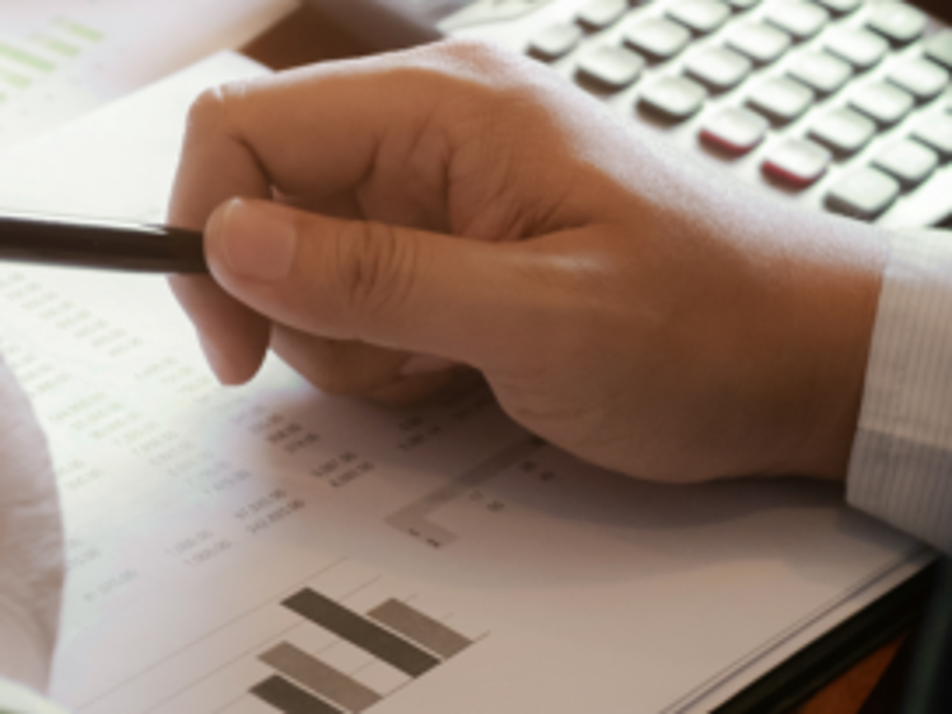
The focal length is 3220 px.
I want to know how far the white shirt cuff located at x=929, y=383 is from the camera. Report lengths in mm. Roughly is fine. 620 mm.
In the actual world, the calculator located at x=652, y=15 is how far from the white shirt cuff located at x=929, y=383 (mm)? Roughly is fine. 128 mm.
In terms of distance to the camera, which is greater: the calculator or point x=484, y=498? The calculator.
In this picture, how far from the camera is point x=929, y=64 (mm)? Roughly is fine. 728 mm.
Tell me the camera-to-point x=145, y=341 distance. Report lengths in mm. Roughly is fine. 646 mm.
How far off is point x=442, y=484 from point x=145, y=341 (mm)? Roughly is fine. 69 mm.
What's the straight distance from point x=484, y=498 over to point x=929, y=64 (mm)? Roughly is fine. 174 mm.
